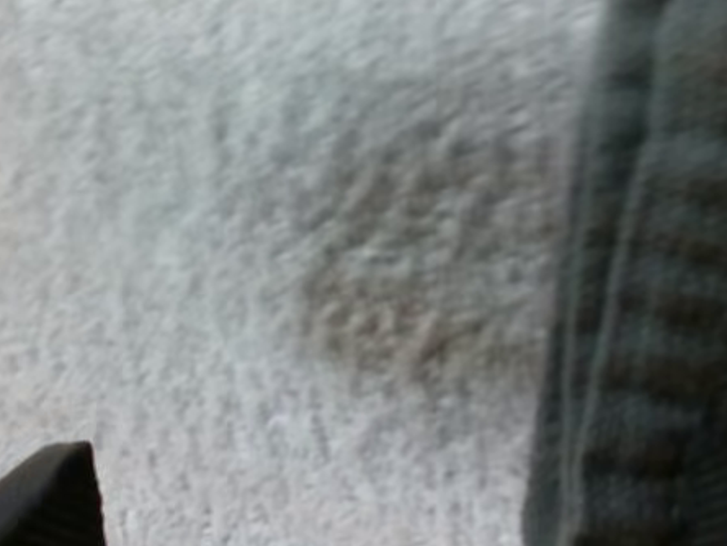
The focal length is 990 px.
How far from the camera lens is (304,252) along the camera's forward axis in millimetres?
173

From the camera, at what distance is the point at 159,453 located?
0.20 metres

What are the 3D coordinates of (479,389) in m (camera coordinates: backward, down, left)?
(-0.163, 0.019, -0.019)

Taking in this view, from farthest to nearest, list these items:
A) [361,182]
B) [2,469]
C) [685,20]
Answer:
[2,469] → [361,182] → [685,20]

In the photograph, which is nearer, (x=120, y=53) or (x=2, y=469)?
(x=120, y=53)

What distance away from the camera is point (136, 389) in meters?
0.20

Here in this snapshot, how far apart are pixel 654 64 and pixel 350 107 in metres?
0.05

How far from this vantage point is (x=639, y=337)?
133 mm

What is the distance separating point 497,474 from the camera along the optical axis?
0.17m

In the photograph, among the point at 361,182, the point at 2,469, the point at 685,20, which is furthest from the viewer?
the point at 2,469

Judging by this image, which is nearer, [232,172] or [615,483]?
[615,483]

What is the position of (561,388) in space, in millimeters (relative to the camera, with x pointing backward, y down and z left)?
(-146, 17, -29)

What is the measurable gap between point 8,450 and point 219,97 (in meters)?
0.10

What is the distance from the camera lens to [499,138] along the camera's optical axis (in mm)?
151

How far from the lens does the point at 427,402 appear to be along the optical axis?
0.17m

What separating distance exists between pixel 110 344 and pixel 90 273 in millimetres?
15

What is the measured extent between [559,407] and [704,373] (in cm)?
2.2

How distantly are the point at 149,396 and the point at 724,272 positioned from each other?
115 millimetres

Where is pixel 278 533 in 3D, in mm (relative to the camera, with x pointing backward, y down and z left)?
(-193, 51, 16)

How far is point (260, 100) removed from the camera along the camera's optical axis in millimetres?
170

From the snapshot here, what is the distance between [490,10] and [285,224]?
5.2cm

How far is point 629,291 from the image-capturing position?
134 millimetres

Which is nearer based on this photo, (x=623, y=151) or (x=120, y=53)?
(x=623, y=151)
